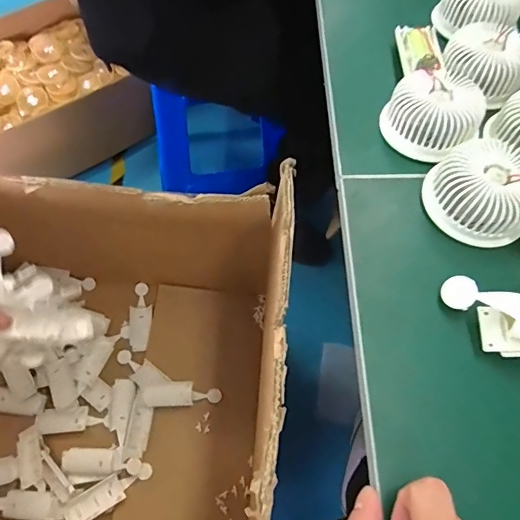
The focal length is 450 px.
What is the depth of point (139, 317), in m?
0.834
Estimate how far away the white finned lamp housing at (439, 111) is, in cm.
40.4
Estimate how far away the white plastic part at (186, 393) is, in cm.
76.5
